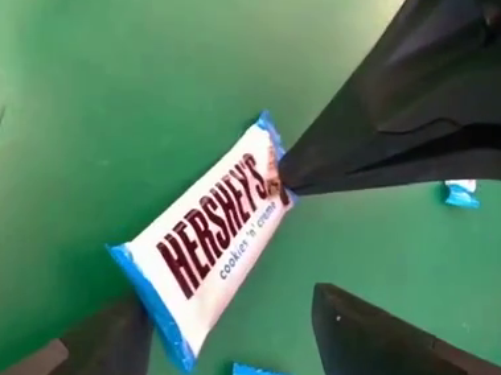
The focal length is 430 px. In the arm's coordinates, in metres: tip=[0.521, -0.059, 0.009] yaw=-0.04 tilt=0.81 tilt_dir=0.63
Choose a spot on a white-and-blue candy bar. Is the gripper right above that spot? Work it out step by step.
White-and-blue candy bar: pixel (210, 240)
Where the gripper would land: (232, 304)
Gap right in the picture ≈ -0.007 m
Gap up in the picture ≈ 0.016 m
Picture right, in the arm's axes = (cos(yaw), sin(yaw)) = (cos(-0.04), sin(-0.04)) = (0.999, -0.040)
Picture up, in the arm's axes = (-sin(yaw), cos(yaw)) = (0.040, 0.999)
Move = gap right × picture right + gap up × picture up = -0.007 × (0.999, -0.040) + 0.016 × (0.040, 0.999) = (-0.006, 0.016) m
New position = tip + move = (0.521, -0.059) + (-0.006, 0.016) = (0.515, -0.043) m
Distance to move = √((-0.006)² + 0.016²) = 0.017 m
Lined up (within 0.02 m)? 0.017 < 0.02, so yes
